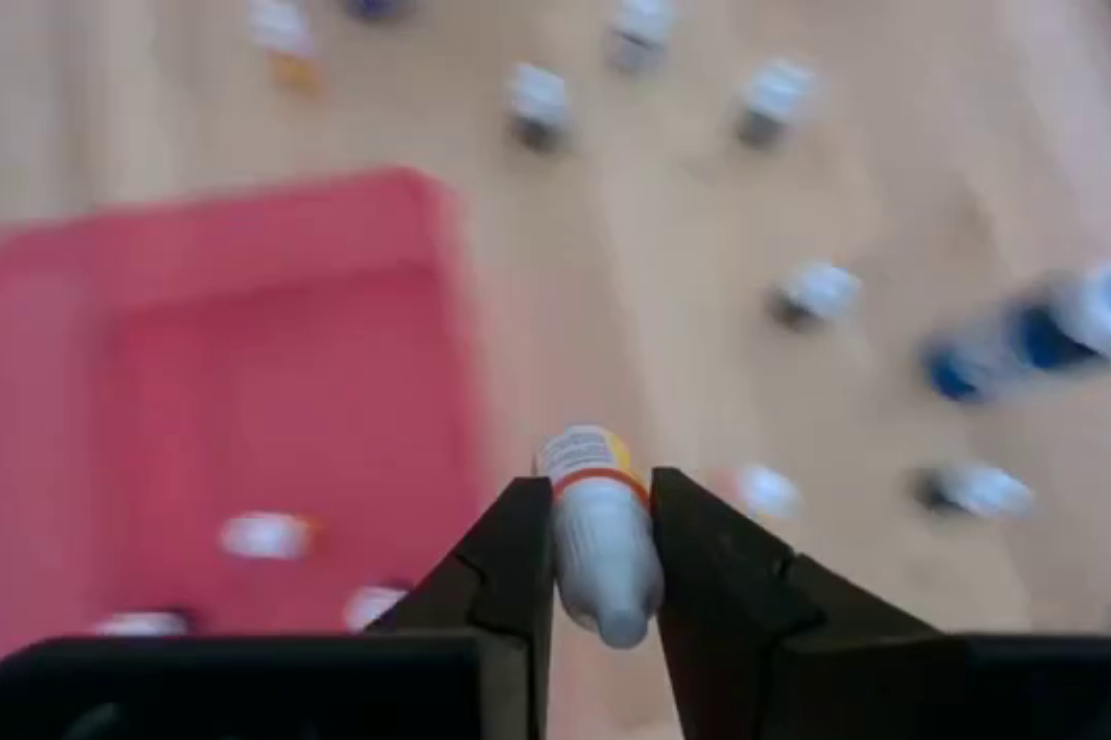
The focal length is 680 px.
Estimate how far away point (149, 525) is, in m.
0.299
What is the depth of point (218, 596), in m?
0.292
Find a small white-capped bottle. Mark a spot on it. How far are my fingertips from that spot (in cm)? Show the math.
Where the fingertips would meet: at (594, 493), depth ≈ 10.9 cm
Small white-capped bottle: at (537, 84), depth ≈ 32.3 cm
Forward = object depth − fingertip depth = 32.3 − 10.9 = 21.4 cm
Right of the fingertips ≈ -0.6 cm
Down from the fingertips ≈ -15.9 cm
Total distance = √(forward² + right² + down²) = √(21.4² + (-0.6)² + (-15.9)²) = 26.7 cm
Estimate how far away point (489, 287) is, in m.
0.327
